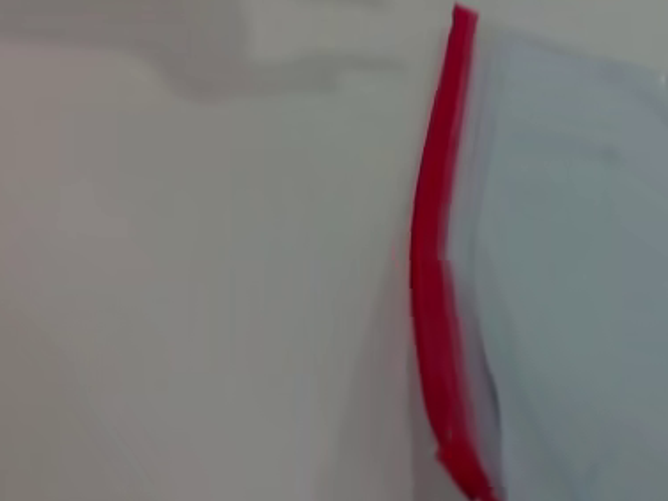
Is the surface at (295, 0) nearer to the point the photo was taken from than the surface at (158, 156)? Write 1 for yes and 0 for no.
0
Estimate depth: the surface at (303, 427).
It's 9.7 inches away.
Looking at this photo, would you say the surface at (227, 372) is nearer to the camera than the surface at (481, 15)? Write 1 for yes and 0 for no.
1
